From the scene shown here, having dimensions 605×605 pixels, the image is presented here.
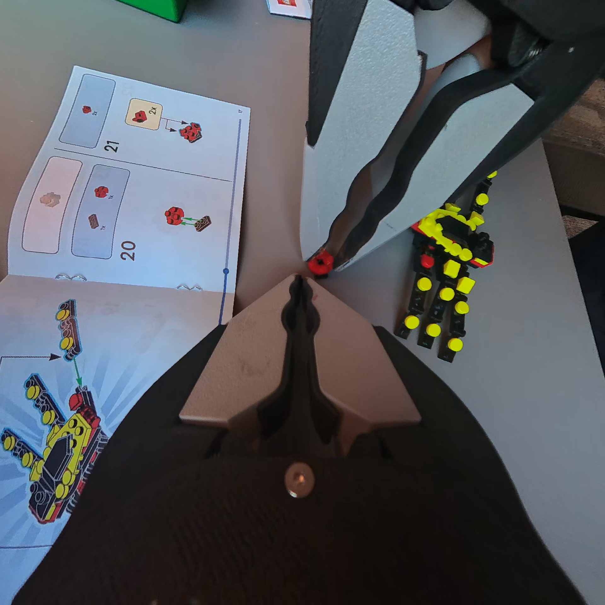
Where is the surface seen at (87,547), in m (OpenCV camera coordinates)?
(-0.035, 0.040, 0.042)

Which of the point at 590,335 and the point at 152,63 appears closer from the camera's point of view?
the point at 152,63

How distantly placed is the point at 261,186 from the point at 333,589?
0.17 metres

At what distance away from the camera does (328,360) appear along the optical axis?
8.1 cm

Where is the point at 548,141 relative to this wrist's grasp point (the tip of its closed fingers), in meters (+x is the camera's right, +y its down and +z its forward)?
(0.310, -0.188, 0.167)

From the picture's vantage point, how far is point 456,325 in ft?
0.53

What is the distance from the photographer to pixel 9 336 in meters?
0.11

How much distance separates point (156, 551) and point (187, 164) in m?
0.17

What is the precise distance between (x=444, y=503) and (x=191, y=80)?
0.797ft

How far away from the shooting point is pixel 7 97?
13.9 centimetres

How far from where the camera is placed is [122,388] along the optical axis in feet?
0.36

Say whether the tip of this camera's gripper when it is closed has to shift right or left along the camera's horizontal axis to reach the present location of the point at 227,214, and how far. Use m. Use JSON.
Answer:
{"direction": "left", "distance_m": 0.044}

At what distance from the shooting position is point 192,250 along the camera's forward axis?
5.47 inches

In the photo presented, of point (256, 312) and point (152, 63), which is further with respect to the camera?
point (152, 63)

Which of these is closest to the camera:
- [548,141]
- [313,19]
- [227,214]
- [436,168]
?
[313,19]

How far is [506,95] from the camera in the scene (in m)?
0.08

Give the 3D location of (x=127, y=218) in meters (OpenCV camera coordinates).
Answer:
(-0.092, -0.044, 0.133)

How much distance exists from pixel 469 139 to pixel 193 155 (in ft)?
0.48

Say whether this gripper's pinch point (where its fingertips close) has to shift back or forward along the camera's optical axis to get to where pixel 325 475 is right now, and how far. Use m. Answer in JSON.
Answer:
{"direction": "back", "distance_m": 0.102}

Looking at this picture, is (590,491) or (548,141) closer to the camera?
(590,491)

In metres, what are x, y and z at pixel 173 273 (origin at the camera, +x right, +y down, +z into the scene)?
(-0.069, -0.016, 0.136)

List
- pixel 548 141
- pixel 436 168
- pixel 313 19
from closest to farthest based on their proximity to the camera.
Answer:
pixel 313 19 < pixel 436 168 < pixel 548 141

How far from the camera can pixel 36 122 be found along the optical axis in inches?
5.48

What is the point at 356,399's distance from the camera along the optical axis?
0.228ft

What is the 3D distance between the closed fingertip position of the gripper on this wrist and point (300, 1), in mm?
239

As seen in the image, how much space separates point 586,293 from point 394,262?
0.680 ft
